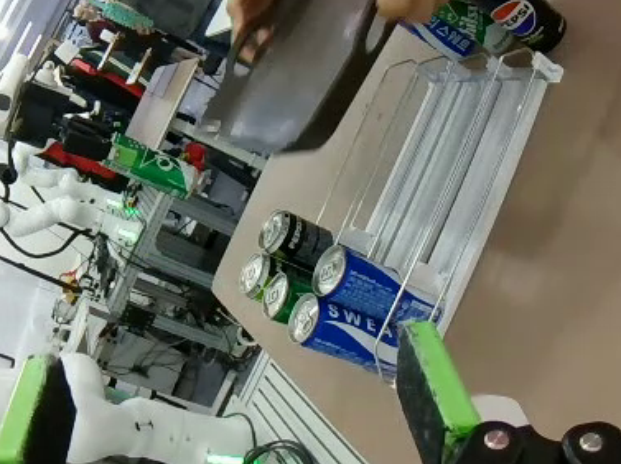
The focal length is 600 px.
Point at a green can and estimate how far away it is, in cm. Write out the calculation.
Pixel: (285, 288)
Opposite edges: (266, 316), (298, 276)
Size in pixels = √((298 - 266)² + (316 - 276)²) = 51 px
Real size ≈ 5.5 cm
Distance = focal length × real size / size in pixels = 600 × 5.5 / 51 = 64.7 cm
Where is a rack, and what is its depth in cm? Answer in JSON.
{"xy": [455, 125], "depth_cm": 71.2}
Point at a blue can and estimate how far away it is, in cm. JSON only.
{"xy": [330, 329], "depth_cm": 55.4}
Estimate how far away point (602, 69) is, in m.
0.53
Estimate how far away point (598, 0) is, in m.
0.57
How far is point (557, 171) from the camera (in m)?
0.54
